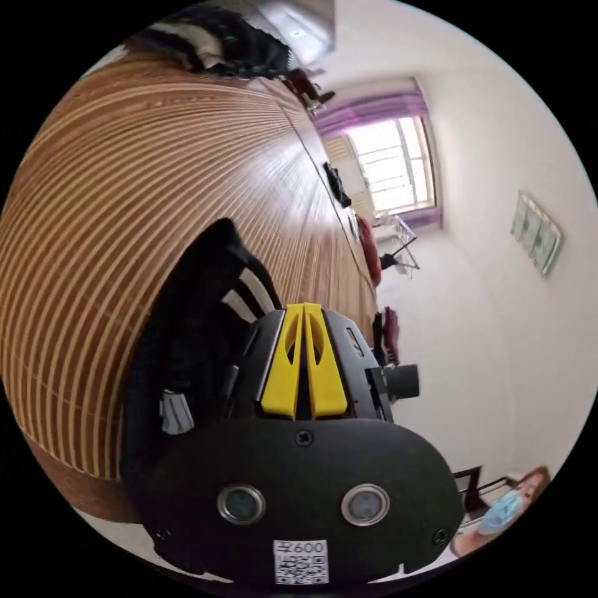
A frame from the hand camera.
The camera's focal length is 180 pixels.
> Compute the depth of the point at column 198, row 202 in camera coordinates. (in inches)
7.9 inches
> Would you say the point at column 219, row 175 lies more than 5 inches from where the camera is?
yes
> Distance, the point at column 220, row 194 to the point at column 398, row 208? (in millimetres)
5963 millimetres
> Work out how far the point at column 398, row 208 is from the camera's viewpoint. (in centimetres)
454.0 centimetres
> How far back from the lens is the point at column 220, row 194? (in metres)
0.240 metres
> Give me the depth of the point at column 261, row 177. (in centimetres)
36.0 centimetres
